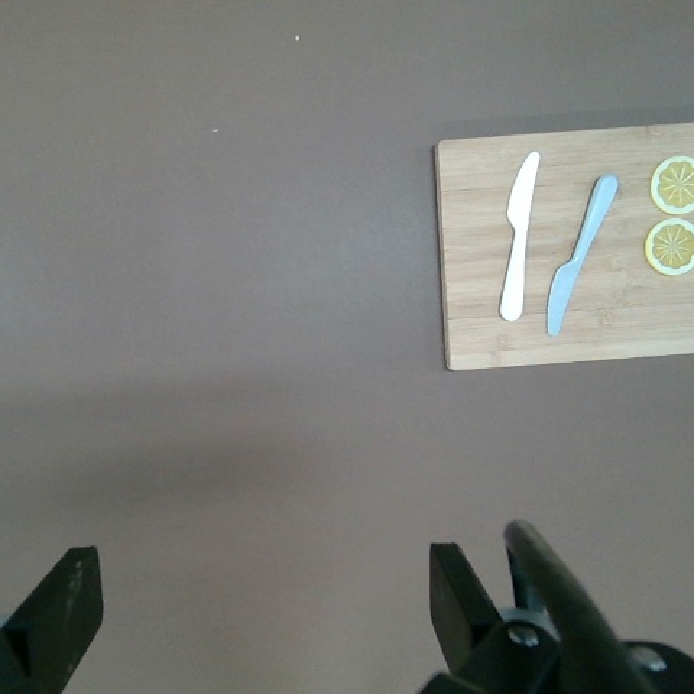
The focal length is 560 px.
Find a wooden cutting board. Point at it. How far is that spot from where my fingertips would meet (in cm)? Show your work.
Where the fingertips would meet: pixel (264, 553), depth ≈ 16.4 cm
Wooden cutting board: pixel (470, 326), depth ≈ 59.0 cm
Forward = object depth − fingertip depth = 59.0 − 16.4 = 42.6 cm
Right of the fingertips ≈ 18.9 cm
Down from the fingertips ≈ -8.4 cm
Total distance = √(forward² + right² + down²) = √(42.6² + 18.9² + (-8.4)²) = 47.4 cm
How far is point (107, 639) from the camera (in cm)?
62.7
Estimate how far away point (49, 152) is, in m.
0.585
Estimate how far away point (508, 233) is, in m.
0.582
